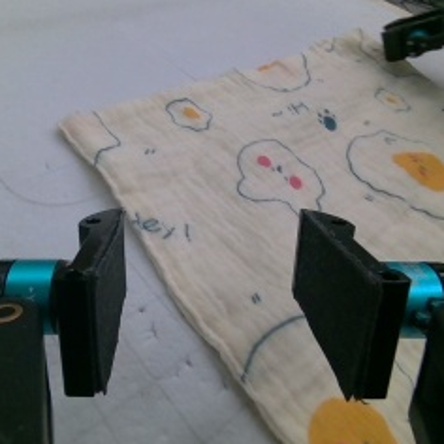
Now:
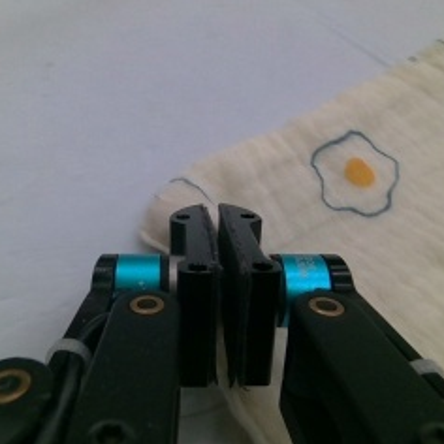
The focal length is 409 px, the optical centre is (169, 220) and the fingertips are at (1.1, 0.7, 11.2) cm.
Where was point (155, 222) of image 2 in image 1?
[72, 129]
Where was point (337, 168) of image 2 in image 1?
[179, 111]
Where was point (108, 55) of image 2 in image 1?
[33, 51]
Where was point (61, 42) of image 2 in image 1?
out of view
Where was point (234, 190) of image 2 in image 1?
[122, 120]
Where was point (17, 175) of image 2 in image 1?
out of view
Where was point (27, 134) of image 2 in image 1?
out of view
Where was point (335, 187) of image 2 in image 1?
[179, 117]
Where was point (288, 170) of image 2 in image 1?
[153, 111]
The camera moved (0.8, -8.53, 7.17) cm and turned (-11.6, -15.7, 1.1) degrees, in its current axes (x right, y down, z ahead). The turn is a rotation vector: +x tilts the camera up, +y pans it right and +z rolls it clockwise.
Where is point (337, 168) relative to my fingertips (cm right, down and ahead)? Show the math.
In image 1: (179, 111)
Lens distortion: small
With the camera's turn undone = (179, 111) rotated by (11.6, 15.7, -1.1) degrees = (298, 6)
Parallax in y = 6 - 168 = -162 px
Pixels from centre = 6 - 220 = -214 px
Depth = (focal length * move down - pixels from centre * move ahead) / parallax = (409 * (-8.53) - (-214) * 7.17) / (-162) = (-3488.77 - (-1534.38)) / (-162) = -1954.39 / (-162) = 12.1 cm
Right of the camera = (x - centre x) * depth / focal length = (337 - 169) * 12.1 / 409 = 5.0 cm
Down from the camera = (y - centre y) * depth / focal length = (168 - 220) * 12.1 / 409 = -1.5 cm
Offset = (right, down, depth) - fingertips = (5.0, -1.5, 12.1) - (1.1, 0.7, 11.2) = (3.9, -2.2, 0.9) cm
Would the fingertips close on that exact spot? no
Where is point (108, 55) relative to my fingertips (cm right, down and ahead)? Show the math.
In image 1: (33, 51)
Lens distortion: small
With the camera's turn undone = (33, 51) rotated by (11.6, 15.7, -1.1) degrees = (138, -42)
Parallax in y = -42 - 55 = -97 px
Pixels from centre = -42 - 220 = -262 px
Depth = (focal length * move down - pixels from centre * move ahead) / parallax = (409 * (-8.53) - (-262) * 7.17) / (-97) = (-3488.77 - (-1878.54)) / (-97) = -1610.23 / (-97) = 16.6 cm
Right of the camera = (x - centre x) * depth / focal length = (108 - 169) * 16.6 / 409 = -2.5 cm
Down from the camera = (y - centre y) * depth / focal length = (55 - 220) * 16.6 / 409 = -6.7 cm
Offset = (right, down, depth) - fingertips = (-2.5, -6.7, 16.6) - (1.1, 0.7, 11.2) = (-3.6, -7.4, 5.4) cm
Would the fingertips close on that exact spot? no
